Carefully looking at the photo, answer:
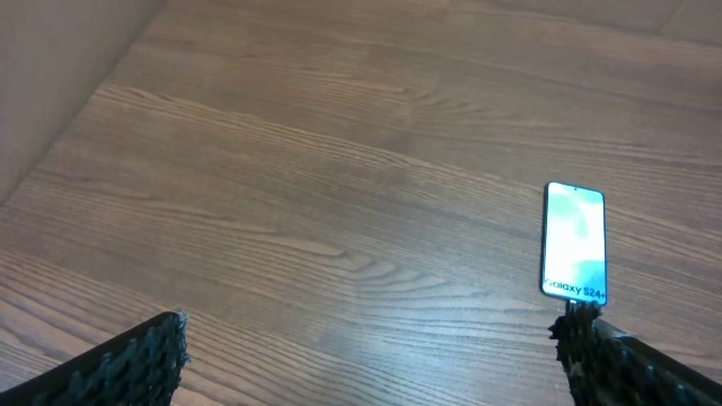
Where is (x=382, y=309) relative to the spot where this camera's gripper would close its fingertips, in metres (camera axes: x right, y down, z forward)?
(0.026, 0.091, 0.337)

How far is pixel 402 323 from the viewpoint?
425mm

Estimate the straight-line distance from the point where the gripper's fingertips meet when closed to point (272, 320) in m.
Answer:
0.36

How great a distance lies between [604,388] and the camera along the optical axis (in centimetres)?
7.1

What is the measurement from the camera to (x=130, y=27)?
2.034ft

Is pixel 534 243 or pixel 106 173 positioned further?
pixel 106 173

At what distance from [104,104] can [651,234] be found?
80.7 cm

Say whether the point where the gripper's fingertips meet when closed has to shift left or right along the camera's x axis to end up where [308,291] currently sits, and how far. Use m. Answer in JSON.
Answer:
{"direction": "left", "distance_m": 0.063}

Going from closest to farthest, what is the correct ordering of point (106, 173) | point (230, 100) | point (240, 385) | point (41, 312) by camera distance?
point (240, 385)
point (41, 312)
point (106, 173)
point (230, 100)

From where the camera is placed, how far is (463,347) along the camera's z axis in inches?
16.30

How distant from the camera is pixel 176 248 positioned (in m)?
0.46

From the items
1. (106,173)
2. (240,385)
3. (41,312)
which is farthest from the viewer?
(106,173)

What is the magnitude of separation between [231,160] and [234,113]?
0.09 m

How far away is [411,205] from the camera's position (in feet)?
1.61

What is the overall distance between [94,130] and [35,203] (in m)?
0.13

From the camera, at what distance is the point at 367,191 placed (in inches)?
19.65

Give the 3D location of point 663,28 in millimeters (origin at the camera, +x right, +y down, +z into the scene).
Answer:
(525, -305, 631)

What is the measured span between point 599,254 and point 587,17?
1.488ft

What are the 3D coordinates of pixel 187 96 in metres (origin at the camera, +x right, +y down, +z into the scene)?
(-0.272, -0.168, 0.570)

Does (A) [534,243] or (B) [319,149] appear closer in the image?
(A) [534,243]

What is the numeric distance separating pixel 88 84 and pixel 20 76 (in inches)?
3.81

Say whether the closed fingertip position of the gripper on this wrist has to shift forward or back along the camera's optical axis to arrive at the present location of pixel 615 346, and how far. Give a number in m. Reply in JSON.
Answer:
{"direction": "back", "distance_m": 0.023}

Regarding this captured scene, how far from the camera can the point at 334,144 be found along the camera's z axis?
20.96 inches

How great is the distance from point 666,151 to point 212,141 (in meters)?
0.66

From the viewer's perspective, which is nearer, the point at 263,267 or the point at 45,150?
the point at 263,267

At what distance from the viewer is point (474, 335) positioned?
16.52 inches

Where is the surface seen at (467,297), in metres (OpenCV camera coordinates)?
(0.127, 0.112, 0.439)
